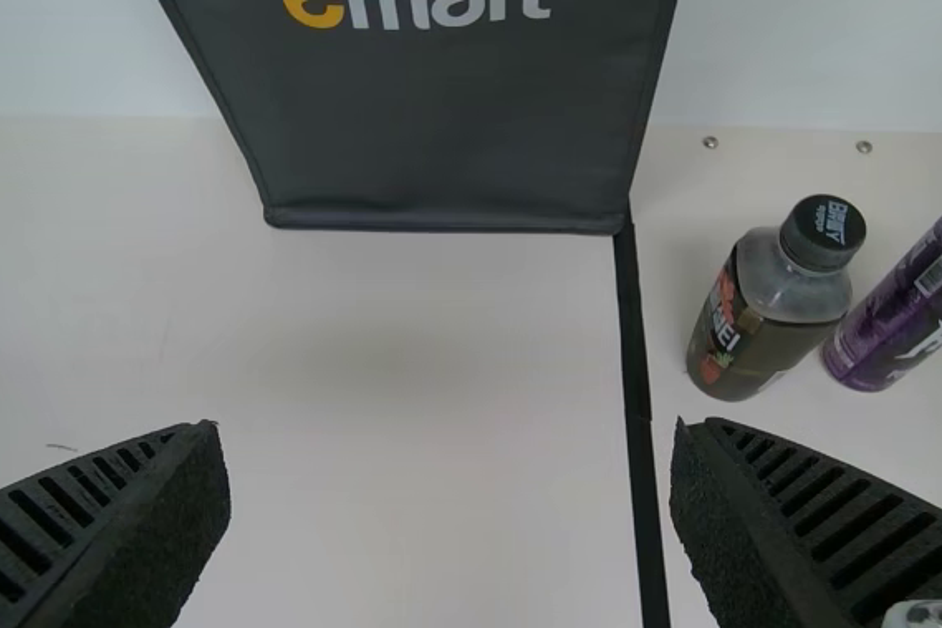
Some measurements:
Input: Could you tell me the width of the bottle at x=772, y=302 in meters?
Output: 0.075
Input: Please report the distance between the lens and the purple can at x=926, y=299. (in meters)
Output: 0.392
